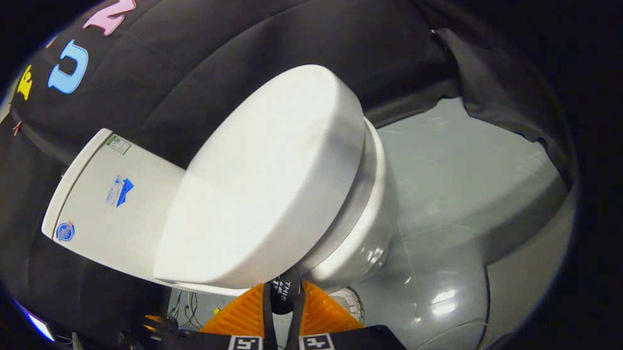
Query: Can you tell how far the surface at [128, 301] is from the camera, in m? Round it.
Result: 0.56 meters
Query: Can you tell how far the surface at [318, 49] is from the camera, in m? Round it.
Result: 0.46 meters
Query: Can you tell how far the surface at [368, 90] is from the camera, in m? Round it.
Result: 0.57 meters
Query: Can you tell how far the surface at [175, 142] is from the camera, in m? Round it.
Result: 0.65 meters
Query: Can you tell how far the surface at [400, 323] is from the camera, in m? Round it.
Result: 0.27 meters
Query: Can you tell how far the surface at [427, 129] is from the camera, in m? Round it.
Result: 0.50 meters
